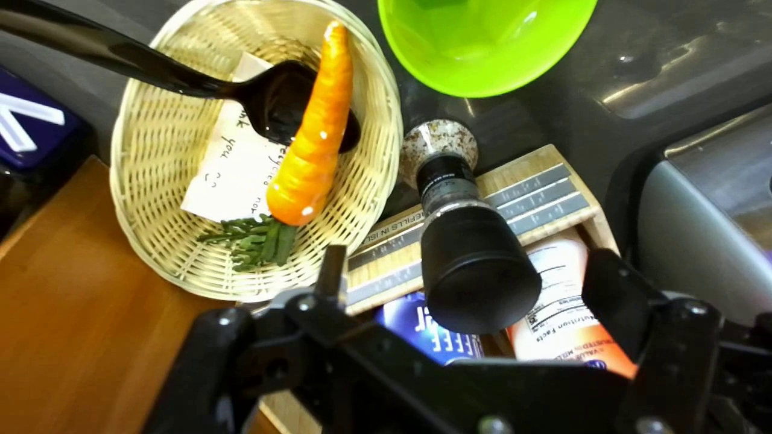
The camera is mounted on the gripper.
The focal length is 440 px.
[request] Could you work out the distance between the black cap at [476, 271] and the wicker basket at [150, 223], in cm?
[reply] 23.4
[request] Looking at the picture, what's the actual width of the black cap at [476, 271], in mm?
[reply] 54
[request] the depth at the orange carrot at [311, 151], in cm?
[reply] 26.5
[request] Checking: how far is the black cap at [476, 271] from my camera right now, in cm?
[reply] 21.2
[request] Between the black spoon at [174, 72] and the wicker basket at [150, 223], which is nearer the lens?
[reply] black spoon
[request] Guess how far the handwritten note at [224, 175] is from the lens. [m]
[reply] 0.323
